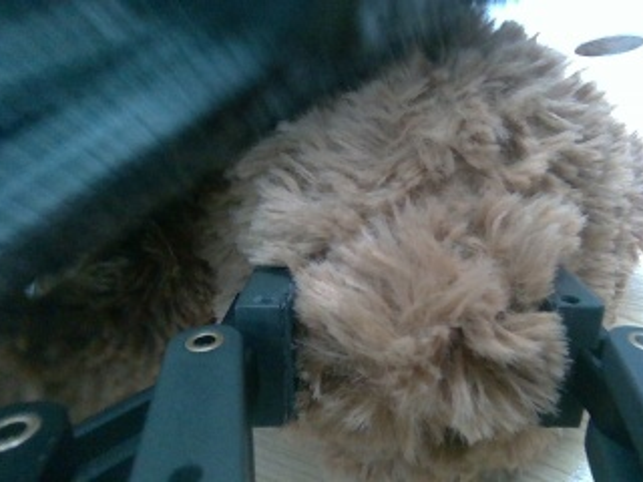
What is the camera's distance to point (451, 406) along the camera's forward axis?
0.071m

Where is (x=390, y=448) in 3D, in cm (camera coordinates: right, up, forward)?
(1.3, -3.8, 7.8)

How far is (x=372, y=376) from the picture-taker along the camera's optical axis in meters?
0.074

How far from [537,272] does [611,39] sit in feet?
1.223

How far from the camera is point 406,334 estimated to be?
7.2 centimetres

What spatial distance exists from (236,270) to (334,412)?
0.038m

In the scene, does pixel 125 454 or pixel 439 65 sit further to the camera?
pixel 439 65

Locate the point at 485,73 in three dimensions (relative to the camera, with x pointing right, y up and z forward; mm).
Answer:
(34, 35, 87)

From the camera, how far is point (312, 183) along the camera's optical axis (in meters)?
0.087

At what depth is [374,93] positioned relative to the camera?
0.299 feet

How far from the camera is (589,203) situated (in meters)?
0.085

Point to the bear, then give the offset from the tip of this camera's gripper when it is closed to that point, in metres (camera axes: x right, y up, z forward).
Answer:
(439, 231), offset (0.002, 0.008, -0.034)

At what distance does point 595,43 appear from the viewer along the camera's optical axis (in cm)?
34.2

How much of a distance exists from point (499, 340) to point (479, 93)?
0.160 feet

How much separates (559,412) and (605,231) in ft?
0.129

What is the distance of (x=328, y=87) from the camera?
9.6cm
